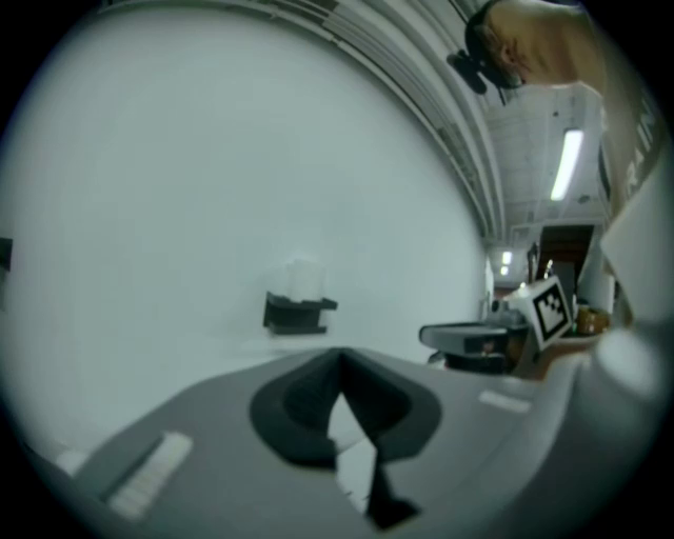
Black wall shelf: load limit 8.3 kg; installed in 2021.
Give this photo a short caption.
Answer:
Gripper facing a white wall
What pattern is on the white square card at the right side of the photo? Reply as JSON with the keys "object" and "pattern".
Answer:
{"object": "white square card", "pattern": "black and white blocky marker"}
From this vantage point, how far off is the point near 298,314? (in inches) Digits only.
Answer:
17.2
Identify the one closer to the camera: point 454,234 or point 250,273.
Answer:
point 250,273
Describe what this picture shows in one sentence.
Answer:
A fisheye view past a gripper shows a white wall with a small black shelf holding a white object, with a person and some clutter off to the right.
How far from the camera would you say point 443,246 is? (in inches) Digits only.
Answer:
43.4
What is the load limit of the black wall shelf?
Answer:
8.3 kg
